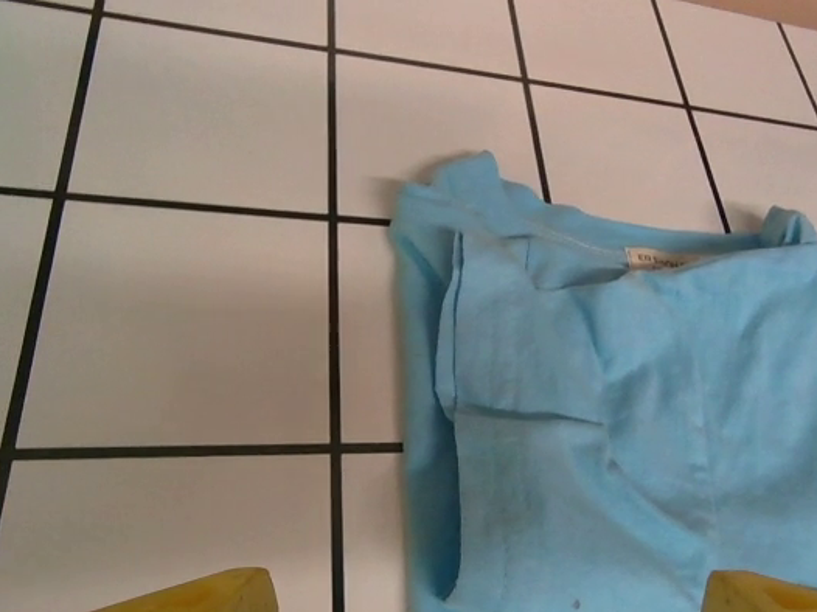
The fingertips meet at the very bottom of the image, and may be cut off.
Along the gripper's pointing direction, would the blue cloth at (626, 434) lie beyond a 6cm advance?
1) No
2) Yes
2) Yes
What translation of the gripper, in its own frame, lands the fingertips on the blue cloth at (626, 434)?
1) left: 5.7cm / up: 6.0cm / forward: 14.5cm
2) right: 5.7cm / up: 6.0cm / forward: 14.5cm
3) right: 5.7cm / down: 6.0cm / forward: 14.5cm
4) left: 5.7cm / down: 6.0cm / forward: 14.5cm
3) right: 5.7cm / down: 6.0cm / forward: 14.5cm
